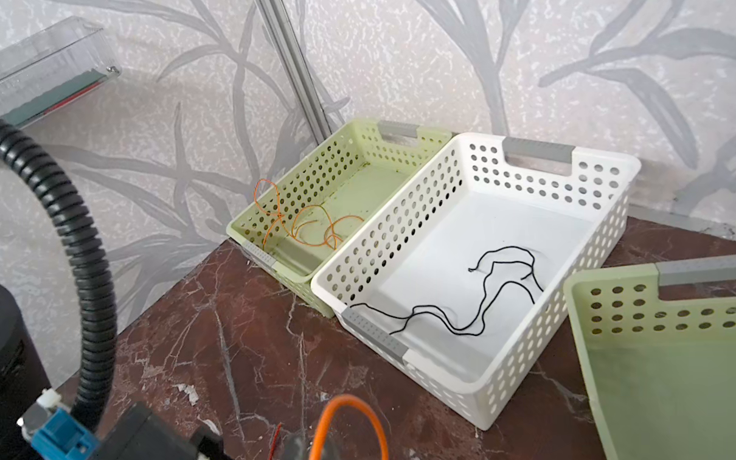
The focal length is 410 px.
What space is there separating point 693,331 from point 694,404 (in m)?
0.055

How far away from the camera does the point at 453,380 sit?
0.337 m

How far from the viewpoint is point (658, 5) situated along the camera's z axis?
0.412 metres

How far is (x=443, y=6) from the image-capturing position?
1.774ft

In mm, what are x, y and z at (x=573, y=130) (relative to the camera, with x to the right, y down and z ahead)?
(241, -113, 538)

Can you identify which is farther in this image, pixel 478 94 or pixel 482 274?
pixel 478 94

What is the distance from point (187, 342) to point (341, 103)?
494 millimetres

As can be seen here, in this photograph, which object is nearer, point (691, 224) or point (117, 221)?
point (691, 224)

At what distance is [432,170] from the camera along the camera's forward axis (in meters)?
0.556

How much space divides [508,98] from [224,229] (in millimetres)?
543

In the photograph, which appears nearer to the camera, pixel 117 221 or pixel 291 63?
pixel 117 221

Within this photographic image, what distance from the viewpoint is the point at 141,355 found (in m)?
0.579

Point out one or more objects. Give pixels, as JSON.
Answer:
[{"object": "black strand", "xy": [489, 280]}]

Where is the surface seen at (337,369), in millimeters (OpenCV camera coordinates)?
(-38, 148, 472)

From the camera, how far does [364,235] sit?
498 millimetres

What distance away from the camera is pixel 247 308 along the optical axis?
23.04 inches

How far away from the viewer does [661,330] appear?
1.283 ft

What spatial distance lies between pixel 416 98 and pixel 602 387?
1.451ft
